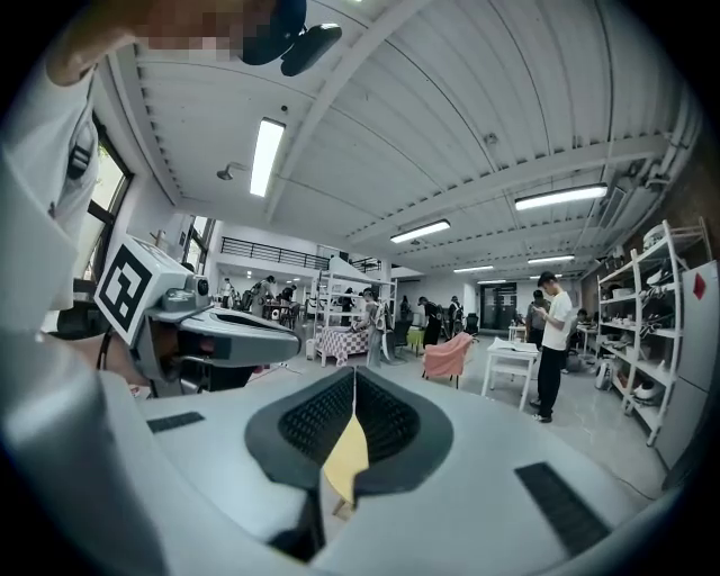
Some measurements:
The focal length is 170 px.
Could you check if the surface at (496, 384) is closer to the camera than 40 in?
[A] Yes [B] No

B

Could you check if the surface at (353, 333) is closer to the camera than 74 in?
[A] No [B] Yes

A

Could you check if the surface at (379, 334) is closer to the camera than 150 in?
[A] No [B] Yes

B

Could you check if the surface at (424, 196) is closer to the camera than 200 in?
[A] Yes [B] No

A

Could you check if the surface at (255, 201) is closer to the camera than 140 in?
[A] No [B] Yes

B

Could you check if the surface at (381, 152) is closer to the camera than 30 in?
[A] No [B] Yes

A

